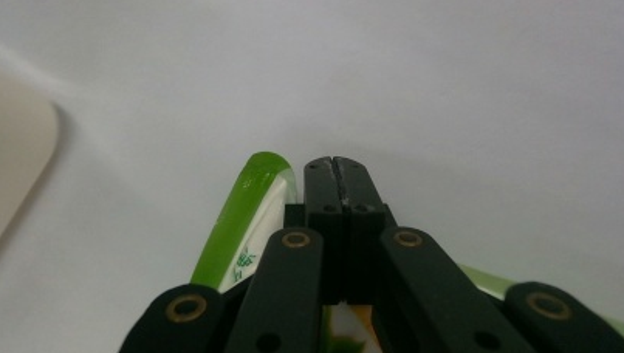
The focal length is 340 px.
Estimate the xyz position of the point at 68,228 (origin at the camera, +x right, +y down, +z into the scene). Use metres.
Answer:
(-0.102, 0.022, 0.140)

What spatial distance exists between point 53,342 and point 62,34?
0.472ft

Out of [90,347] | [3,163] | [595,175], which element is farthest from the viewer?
[3,163]

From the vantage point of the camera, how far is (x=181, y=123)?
0.458ft

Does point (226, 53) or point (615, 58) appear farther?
point (226, 53)

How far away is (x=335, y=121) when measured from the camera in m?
0.124

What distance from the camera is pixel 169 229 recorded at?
129mm

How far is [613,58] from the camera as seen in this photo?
0.351 feet

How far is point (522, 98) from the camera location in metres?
0.111

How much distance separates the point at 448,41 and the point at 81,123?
15.9 centimetres

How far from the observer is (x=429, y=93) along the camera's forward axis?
118 mm

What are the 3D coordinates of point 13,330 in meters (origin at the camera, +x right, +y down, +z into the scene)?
(-0.120, 0.062, 0.135)

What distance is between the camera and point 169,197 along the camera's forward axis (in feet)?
0.435

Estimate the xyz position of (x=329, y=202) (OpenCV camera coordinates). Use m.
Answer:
(0.004, 0.006, 0.082)

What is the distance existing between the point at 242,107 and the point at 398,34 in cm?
6.6

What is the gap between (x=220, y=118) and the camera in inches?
5.34

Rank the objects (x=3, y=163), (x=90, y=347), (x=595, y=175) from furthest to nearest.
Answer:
(x=3, y=163)
(x=90, y=347)
(x=595, y=175)

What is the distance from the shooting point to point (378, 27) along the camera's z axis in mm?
129

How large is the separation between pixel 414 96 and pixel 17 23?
0.208 meters

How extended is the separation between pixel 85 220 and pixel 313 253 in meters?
0.118

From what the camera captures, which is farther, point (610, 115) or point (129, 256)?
point (129, 256)

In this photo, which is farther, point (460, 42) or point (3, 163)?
point (3, 163)

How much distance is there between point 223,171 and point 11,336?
4.29 inches
